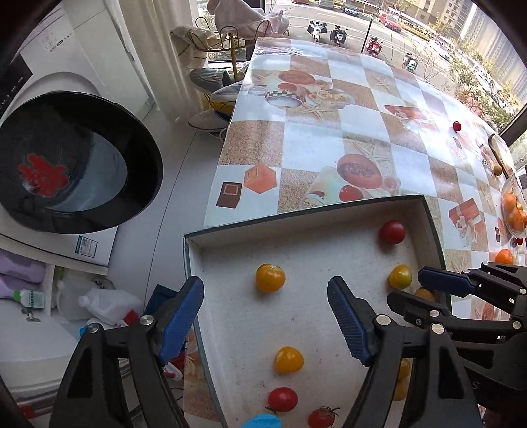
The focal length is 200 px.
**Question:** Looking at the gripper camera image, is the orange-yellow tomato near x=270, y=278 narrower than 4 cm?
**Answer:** Yep

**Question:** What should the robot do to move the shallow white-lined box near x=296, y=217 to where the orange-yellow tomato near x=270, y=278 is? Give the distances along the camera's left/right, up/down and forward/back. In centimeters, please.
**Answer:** 1.9 cm left, 4.5 cm down, 0.1 cm back

